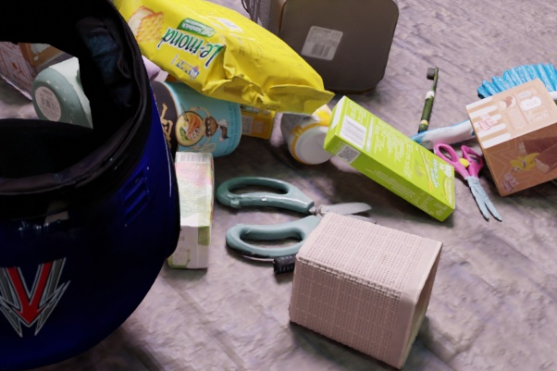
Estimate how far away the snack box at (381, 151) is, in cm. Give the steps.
Opposite edges: (331, 121), (454, 202)
Actual size across the view ≈ 16.2 cm
Size in pixels = sqrt((454 - 331)^2 + (202 - 121)^2) = 147 px
Focal length ≈ 850 px
Distance from the camera = focal length * actual size / size in pixels = 850 * 16.2 / 147 = 93.7 cm
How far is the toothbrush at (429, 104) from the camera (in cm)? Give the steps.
Opposite edges: (433, 66), (423, 132)
Actual size across the view ≈ 8.8 cm
Size in pixels = sqrt((433 - 423)^2 + (132 - 66)^2) = 67 px
Distance from the camera = focal length * actual size / size in pixels = 850 * 8.8 / 67 = 111.6 cm
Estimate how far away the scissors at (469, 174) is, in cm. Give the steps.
Opposite edges: (441, 142), (500, 221)
Actual size across the view ≈ 11.3 cm
Size in pixels = sqrt((500 - 441)^2 + (221 - 142)^2) = 99 px
Distance from the camera = focal length * actual size / size in pixels = 850 * 11.3 / 99 = 97.0 cm
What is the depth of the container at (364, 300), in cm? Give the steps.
Opposite edges: (294, 268), (428, 306)
Actual size across the view ≈ 12.3 cm
Size in pixels = sqrt((428 - 294)^2 + (306 - 268)^2) = 139 px
Distance from the camera = focal length * actual size / size in pixels = 850 * 12.3 / 139 = 75.2 cm
